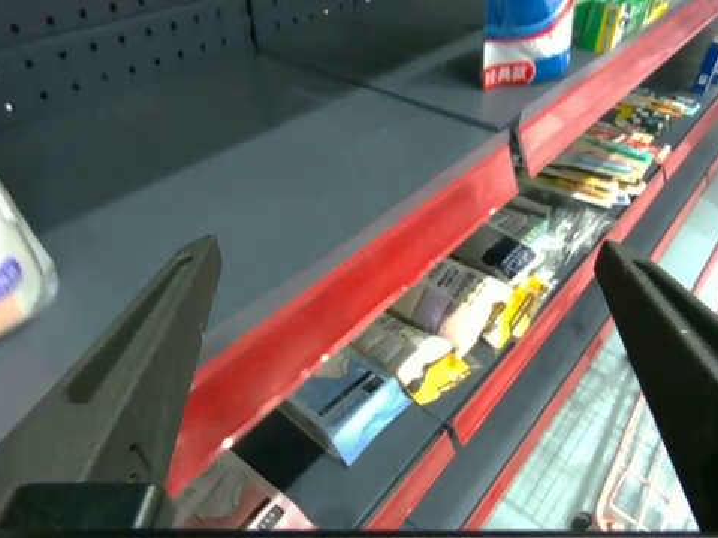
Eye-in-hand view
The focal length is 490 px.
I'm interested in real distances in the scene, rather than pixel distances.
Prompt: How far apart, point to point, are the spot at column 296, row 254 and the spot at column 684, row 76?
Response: Estimated: 64.5 inches.

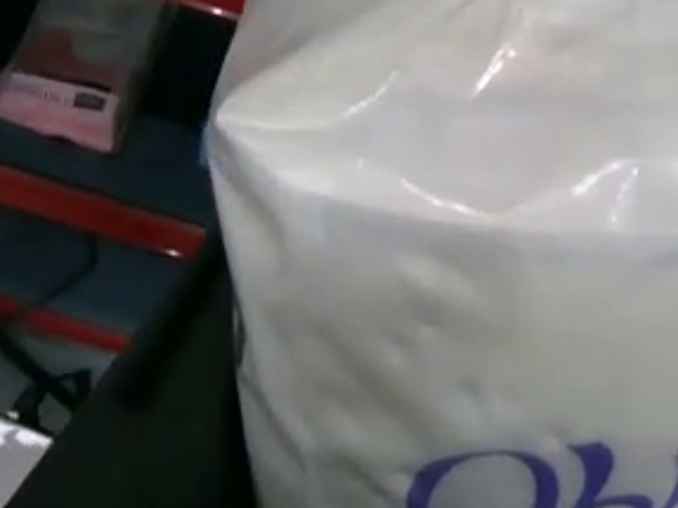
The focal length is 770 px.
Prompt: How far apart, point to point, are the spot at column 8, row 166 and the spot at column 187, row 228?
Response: Estimated: 7.0 inches.

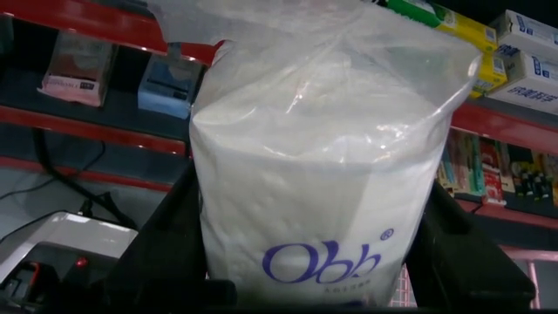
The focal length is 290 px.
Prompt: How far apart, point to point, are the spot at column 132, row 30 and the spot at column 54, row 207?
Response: Estimated: 38.7 inches.

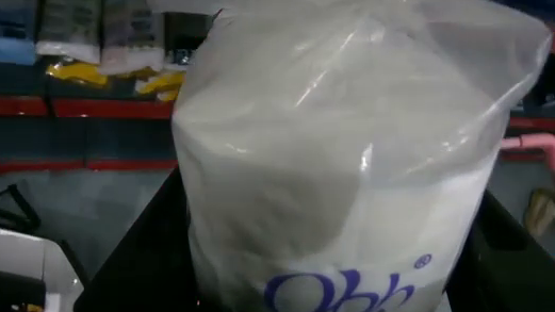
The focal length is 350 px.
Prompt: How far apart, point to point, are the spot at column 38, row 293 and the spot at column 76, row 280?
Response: Estimated: 3.2 inches.

